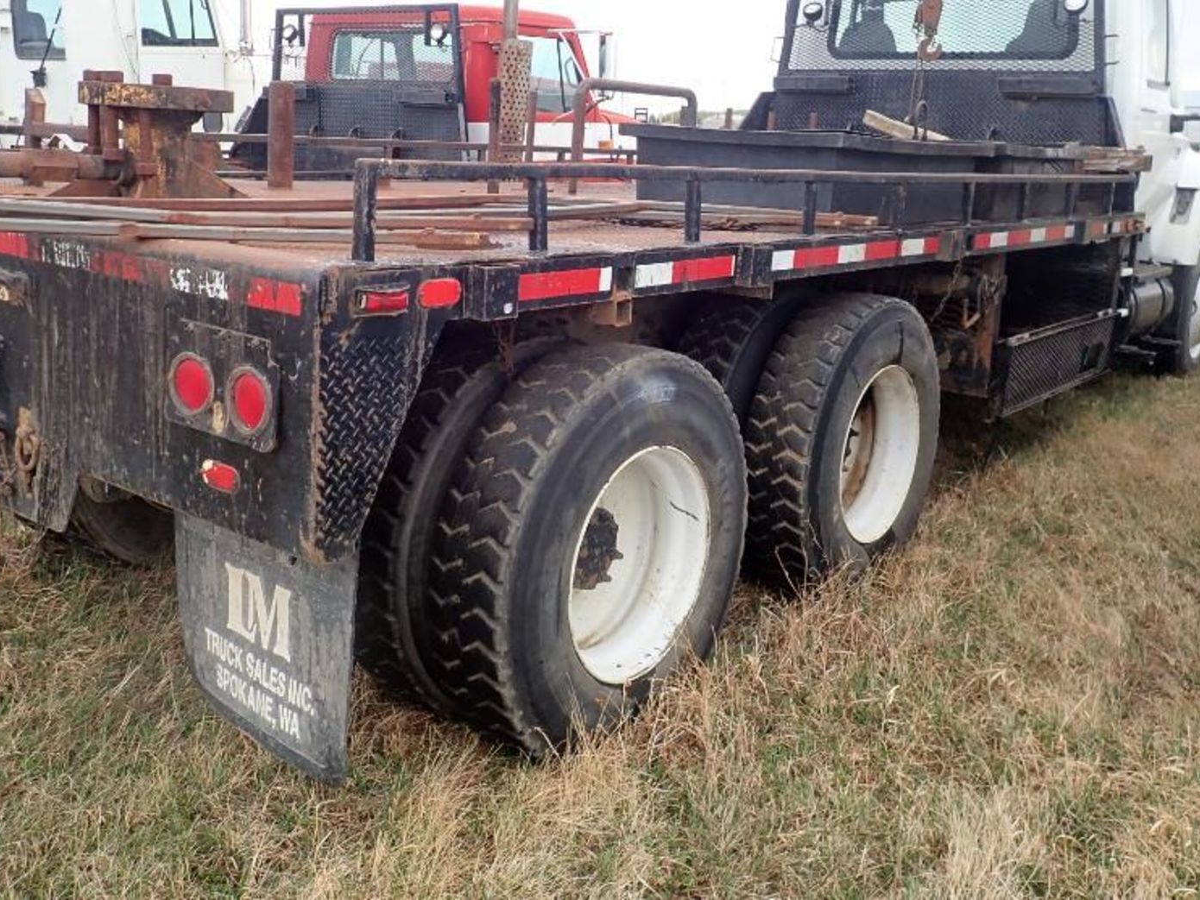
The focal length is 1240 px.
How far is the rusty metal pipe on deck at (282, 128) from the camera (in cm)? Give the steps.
Opposite edges: (281, 80), (279, 190)
Physical size ≈ 32.6 cm
Apparent size = √((281 - 279)² + (190 - 80)²) = 110 px
Depth = focal length × physical size / apparent size = 1240 × 32.6 / 110 = 367.5 cm
